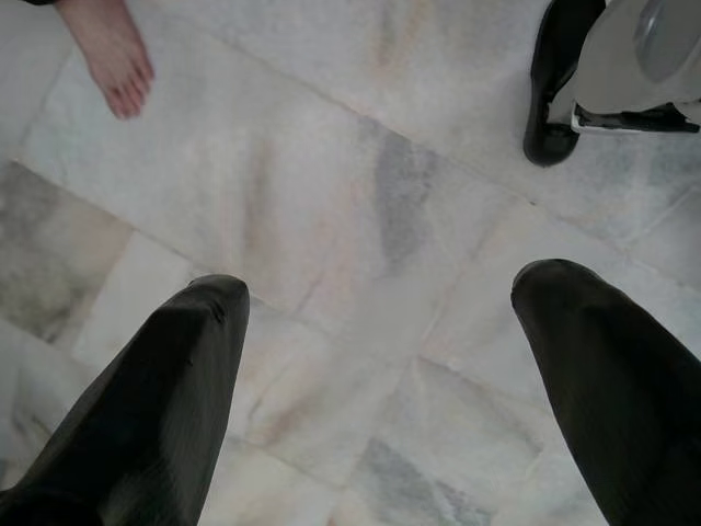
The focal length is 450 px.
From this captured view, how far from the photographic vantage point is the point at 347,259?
634mm

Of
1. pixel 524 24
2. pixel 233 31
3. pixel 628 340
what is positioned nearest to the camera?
pixel 628 340

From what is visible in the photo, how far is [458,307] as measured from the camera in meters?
0.625

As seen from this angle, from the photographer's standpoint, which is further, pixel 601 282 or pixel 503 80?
pixel 503 80

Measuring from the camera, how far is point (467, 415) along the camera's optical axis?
665 mm

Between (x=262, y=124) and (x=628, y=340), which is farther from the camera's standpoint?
(x=262, y=124)

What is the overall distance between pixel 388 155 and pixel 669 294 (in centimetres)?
40.3

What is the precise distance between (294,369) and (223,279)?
0.632m

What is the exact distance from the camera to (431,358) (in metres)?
0.651

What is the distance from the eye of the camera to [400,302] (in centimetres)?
63.8

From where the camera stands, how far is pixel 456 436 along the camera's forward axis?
26.67 inches

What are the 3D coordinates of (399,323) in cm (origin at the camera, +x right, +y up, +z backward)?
(6.3, -9.0, -64.6)

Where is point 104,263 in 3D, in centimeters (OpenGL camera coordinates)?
(-40.6, -0.3, -71.5)

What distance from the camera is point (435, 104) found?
1.826ft

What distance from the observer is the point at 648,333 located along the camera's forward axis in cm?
6.8

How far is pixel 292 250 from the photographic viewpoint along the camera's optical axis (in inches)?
25.39

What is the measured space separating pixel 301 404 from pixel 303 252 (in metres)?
0.253

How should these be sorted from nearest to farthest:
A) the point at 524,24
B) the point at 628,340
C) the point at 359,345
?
the point at 628,340
the point at 524,24
the point at 359,345

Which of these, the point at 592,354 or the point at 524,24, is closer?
the point at 592,354

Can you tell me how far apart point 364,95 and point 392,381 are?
1.341ft

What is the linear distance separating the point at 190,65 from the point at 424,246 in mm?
399

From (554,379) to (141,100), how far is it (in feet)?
2.214

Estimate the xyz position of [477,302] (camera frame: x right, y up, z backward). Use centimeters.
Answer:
(16.8, -5.8, -61.8)
